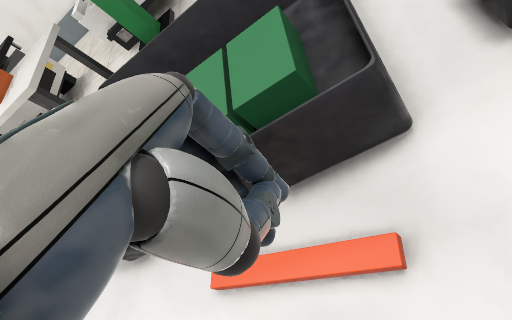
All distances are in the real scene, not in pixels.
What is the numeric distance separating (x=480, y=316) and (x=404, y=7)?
40.9 cm

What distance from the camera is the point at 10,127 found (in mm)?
3923

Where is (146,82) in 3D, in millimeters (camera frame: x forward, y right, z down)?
(107, -34, -24)

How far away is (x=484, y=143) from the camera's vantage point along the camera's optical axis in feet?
1.160

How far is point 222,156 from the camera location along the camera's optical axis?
15.6 centimetres

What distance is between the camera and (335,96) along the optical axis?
34.6cm

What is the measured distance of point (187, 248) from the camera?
9.1 centimetres

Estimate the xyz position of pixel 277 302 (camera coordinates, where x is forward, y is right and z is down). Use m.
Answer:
(0.421, 0.026, 0.175)

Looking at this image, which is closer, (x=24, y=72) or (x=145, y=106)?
(x=145, y=106)

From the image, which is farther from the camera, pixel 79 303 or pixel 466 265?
pixel 466 265

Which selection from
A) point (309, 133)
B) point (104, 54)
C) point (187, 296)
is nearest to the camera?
point (309, 133)

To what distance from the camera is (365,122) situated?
1.263 feet

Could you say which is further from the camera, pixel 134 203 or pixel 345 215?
pixel 345 215

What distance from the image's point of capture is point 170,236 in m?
0.085

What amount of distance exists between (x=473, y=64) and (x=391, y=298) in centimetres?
28.1

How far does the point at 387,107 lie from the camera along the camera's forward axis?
369 mm

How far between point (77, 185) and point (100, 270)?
0.017 metres

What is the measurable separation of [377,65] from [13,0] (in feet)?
19.891

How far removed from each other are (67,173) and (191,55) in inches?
27.90

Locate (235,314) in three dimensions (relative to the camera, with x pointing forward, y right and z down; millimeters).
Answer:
(450, -27, 204)

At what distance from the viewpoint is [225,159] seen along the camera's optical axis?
0.520 ft

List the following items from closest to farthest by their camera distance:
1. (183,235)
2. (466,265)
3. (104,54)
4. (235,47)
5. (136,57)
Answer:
(183,235), (466,265), (235,47), (136,57), (104,54)

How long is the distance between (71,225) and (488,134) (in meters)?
0.404
